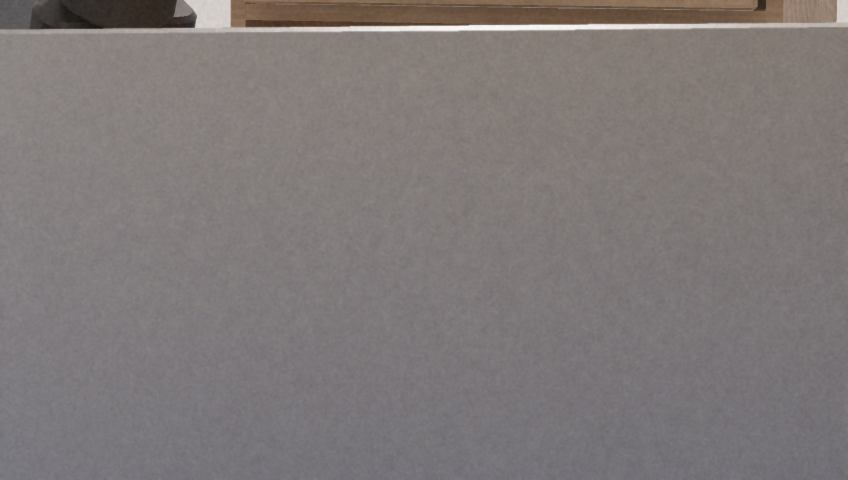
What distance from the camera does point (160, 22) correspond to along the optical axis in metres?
1.340

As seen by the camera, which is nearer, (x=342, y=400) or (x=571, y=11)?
(x=342, y=400)

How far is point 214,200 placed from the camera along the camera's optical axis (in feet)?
1.887

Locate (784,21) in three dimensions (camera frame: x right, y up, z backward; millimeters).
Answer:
(179, 109, -1106)

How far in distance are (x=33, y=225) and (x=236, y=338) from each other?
6.0 centimetres

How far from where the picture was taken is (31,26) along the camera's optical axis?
4.395 ft

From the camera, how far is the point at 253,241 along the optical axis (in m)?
0.578

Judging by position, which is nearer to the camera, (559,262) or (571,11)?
(559,262)

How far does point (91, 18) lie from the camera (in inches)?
52.19

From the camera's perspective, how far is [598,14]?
3.715 feet

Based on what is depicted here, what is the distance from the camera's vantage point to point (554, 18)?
3.741ft

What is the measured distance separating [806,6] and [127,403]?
2.190ft

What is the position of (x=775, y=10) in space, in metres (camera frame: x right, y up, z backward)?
(0.174, 0.114, -1.102)

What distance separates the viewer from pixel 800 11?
1.148m

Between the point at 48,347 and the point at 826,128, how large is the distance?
21.2 centimetres

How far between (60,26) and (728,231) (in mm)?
801

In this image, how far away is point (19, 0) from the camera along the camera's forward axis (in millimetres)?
2775

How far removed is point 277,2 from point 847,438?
63.3 centimetres

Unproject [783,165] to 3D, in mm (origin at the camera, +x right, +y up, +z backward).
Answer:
(95, 20, -588)

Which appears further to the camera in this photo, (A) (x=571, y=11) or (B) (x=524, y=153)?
(A) (x=571, y=11)

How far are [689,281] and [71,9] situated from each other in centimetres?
80.7

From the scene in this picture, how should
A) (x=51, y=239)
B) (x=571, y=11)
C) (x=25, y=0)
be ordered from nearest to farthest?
(x=51, y=239) < (x=571, y=11) < (x=25, y=0)

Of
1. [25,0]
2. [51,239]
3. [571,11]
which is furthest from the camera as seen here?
[25,0]
